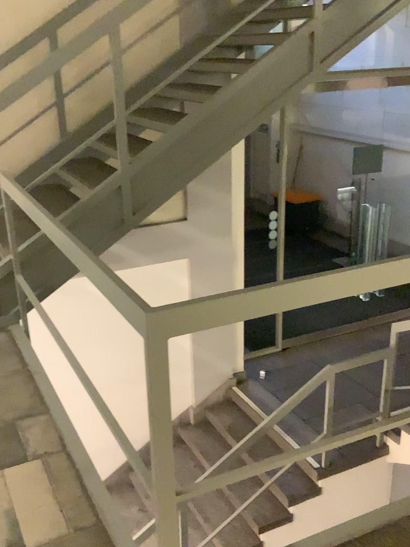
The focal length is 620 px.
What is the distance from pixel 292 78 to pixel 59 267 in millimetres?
1849

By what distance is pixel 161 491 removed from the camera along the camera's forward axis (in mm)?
1683

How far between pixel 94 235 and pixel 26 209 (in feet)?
3.51

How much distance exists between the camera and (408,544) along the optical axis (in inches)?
77.0

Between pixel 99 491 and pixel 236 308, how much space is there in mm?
989

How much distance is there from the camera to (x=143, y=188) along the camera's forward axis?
3.65m

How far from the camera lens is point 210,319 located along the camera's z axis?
1.55m

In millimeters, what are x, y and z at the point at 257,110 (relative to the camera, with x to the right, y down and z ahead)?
(324, -1014, 3858)

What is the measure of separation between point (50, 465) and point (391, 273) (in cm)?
143

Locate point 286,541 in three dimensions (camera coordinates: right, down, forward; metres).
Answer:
(0.26, 0.87, 2.00)

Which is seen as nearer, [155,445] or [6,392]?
[155,445]

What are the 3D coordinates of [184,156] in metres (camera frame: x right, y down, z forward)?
(-0.12, -0.70, 3.71)

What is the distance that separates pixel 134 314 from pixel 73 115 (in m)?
3.72

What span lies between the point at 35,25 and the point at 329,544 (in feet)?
13.2

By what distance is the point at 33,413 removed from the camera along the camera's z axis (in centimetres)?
271

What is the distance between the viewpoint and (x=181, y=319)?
155cm

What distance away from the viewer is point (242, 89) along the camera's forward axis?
3.77 m

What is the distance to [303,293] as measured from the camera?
1733mm

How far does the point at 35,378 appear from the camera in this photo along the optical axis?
3030 mm
